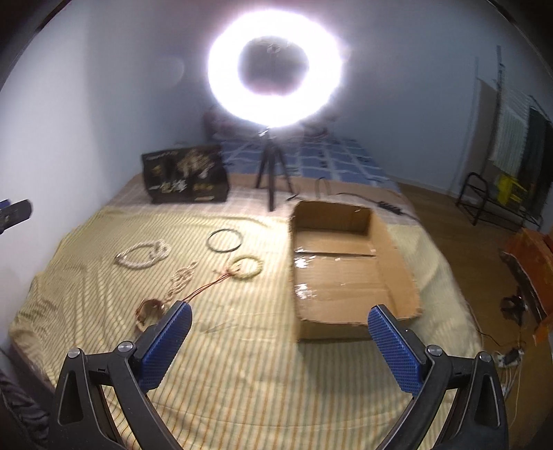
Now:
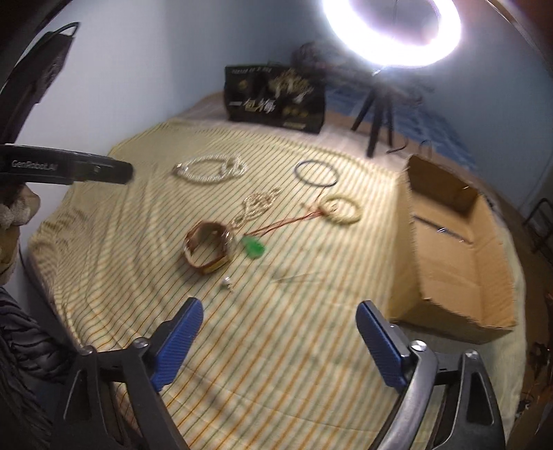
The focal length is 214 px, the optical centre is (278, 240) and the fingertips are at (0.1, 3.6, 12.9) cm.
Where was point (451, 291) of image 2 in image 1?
[350, 304]
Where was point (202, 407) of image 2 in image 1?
[177, 430]
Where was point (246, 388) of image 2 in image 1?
[202, 410]
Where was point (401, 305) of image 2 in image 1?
[297, 328]
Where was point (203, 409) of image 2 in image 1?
[178, 431]
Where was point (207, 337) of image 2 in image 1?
[167, 380]
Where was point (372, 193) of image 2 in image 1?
[271, 244]
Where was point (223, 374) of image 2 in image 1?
[184, 403]
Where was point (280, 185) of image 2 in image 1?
[197, 258]
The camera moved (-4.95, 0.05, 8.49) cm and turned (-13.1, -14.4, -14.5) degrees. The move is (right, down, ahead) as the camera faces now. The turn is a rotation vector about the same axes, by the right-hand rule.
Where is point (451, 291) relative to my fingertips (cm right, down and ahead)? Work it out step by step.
Same point in image 1: (350, 304)
Lens distortion: too large to triangulate
Depth by eye ≈ 19.4 cm
Right of the camera ≈ 21.5 cm
Down from the camera ≈ 6.4 cm
From the fingertips = (right, down, depth) - fingertips = (21.5, 6.4, 19.4) - (0.1, 3.6, 12.9) = (21.4, 2.8, 6.5) cm
Between the fingers? no
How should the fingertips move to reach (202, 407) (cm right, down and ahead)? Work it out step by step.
Same point in image 1: (177, 430)
Lens distortion: too large to triangulate
Depth by eye ≈ 13.4 cm
Right of the camera ≈ -6.6 cm
Down from the camera ≈ 14.5 cm
From the fingertips = (right, down, depth) - fingertips = (-6.6, 14.5, 13.4) - (0.1, 3.6, 12.9) = (-6.7, 10.9, 0.5) cm
Between the fingers? no
